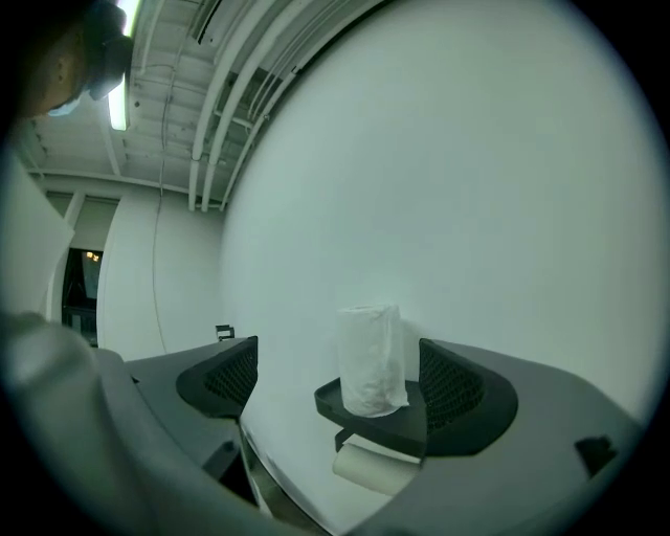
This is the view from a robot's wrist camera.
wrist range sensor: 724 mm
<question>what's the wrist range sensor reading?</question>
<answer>724 mm</answer>
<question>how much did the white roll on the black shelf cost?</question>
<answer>can't tell from the photo</answer>
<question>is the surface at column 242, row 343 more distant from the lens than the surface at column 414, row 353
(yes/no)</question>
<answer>No</answer>
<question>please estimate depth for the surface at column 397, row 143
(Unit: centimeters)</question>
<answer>Around 20.4 centimetres.</answer>
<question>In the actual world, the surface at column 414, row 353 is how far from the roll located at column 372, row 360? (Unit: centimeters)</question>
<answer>Roughly 7.9 centimetres.</answer>
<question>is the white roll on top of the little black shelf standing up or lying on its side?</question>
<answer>it's standing upright on the shelf.</answer>
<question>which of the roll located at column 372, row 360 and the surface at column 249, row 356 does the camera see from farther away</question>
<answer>Farther: the roll located at column 372, row 360</answer>
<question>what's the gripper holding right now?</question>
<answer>nothing yet</answer>
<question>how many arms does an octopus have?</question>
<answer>an octopus has eight arms.</answer>
